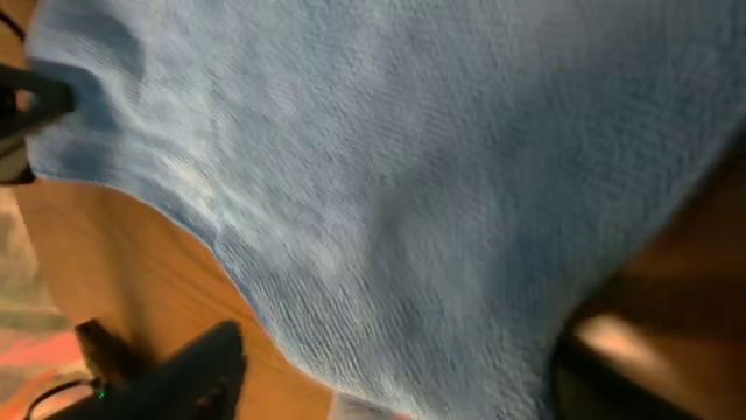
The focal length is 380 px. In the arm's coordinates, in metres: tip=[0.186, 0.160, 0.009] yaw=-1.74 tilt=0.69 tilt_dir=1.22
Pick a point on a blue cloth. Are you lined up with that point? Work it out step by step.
Blue cloth: at (421, 158)
Spot straight below the gripper: (411, 314)
Error right in the picture ≈ -0.001 m
Error up in the picture ≈ 0.045 m
Picture right, in the arm's axes = (cos(yaw), sin(yaw)) = (cos(-1.74), sin(-1.74)) = (-0.168, -0.986)
Picture up, in the arm's axes = (-sin(yaw), cos(yaw)) = (0.986, -0.168)
Move = error right · picture right + error up · picture up = -0.001 · (-0.168, -0.986) + 0.045 · (0.986, -0.168) = (0.045, -0.007) m
New position = tip + move = (0.186, 0.160) + (0.045, -0.007) = (0.231, 0.153) m
Length of the move = √(0.045² + (-0.007)²) = 0.046 m
Lined up (within 0.02 m)? 0.046 ≥ 0.02, so no
